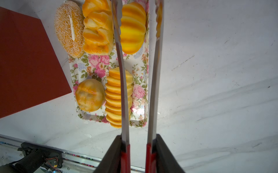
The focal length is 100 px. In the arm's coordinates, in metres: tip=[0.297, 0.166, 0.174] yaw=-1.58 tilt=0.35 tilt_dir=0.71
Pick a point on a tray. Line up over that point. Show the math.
Tray: at (96, 63)
Where the gripper would land: (137, 140)
Gap right in the picture ≈ -0.152 m
Gap up in the picture ≈ 0.068 m
Picture right, in the arm's axes = (cos(yaw), sin(yaw)) = (cos(-1.58), sin(-1.58)) = (-0.009, -1.000)
Picture up, in the arm's axes = (-sin(yaw), cos(yaw)) = (1.000, -0.009)
Move = gap right × picture right + gap up × picture up = -0.152 × (-0.009, -1.000) + 0.068 × (1.000, -0.009) = (0.069, 0.151) m
Target = tip + move = (0.297, 0.166) + (0.069, 0.151) = (0.366, 0.317) m
Length of the move = √(0.069² + 0.151²) = 0.166 m
Already lined up (within 0.02 m)? 0.166 ≥ 0.02, so no
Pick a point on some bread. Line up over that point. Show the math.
Bread: at (90, 96)
Where the gripper would land: (137, 140)
Gap right in the picture ≈ -0.146 m
Gap up in the picture ≈ -0.005 m (measured in the arm's xy plane; from this camera angle, the point appears above the landing spot)
Picture right, in the arm's axes = (cos(yaw), sin(yaw)) = (cos(-1.58), sin(-1.58)) = (-0.009, -1.000)
Picture up, in the arm's axes = (-sin(yaw), cos(yaw)) = (1.000, -0.009)
Move = gap right × picture right + gap up × picture up = -0.146 × (-0.009, -1.000) + (-0.005) × (1.000, -0.009) = (-0.004, 0.146) m
Target = tip + move = (0.297, 0.166) + (-0.004, 0.146) = (0.293, 0.312) m
Length of the move = √((-0.004)² + 0.146²) = 0.146 m
Already lined up (within 0.02 m)? 0.146 ≥ 0.02, so no
